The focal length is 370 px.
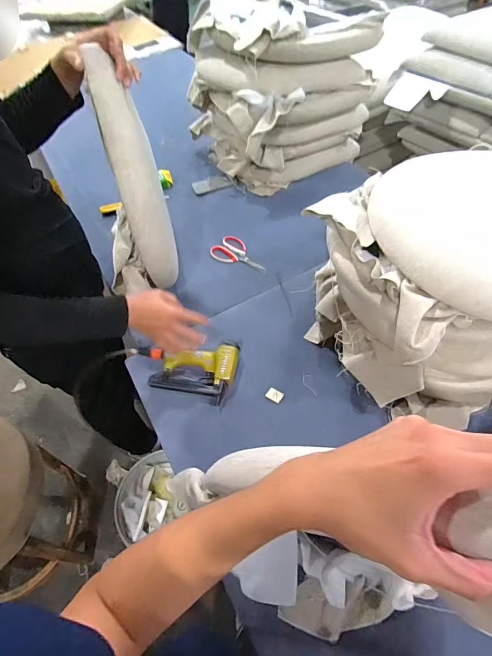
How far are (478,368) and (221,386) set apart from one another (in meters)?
0.51

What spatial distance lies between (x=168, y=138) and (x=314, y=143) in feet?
2.08

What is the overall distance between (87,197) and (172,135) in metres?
0.47

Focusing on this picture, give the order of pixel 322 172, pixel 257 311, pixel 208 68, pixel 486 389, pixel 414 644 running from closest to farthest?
1. pixel 414 644
2. pixel 486 389
3. pixel 257 311
4. pixel 208 68
5. pixel 322 172

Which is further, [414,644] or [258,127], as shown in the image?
[258,127]

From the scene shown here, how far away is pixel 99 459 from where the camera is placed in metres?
1.52

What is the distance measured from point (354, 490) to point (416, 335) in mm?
430

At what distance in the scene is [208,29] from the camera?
1.08 m

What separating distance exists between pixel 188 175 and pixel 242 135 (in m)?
0.33

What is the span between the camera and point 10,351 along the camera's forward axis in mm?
890

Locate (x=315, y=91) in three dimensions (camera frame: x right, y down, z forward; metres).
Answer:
(0.214, -0.727, 1.134)

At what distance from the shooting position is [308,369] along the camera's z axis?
864mm

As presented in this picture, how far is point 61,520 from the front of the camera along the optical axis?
4.473 feet

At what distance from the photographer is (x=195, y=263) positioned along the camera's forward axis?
1.10 meters

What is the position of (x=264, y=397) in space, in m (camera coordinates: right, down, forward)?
(0.042, 0.158, 0.834)

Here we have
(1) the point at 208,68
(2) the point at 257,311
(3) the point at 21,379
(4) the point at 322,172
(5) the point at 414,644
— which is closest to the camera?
(5) the point at 414,644

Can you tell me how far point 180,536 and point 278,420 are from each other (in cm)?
54.3

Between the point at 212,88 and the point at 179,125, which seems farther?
the point at 179,125

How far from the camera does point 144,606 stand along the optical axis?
0.963 ft

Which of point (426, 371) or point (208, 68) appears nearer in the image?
point (426, 371)

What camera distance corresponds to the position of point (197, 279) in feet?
3.52

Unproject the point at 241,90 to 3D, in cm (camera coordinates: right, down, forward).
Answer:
(-1.2, -69.4, 107.9)

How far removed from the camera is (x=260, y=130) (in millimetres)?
1073
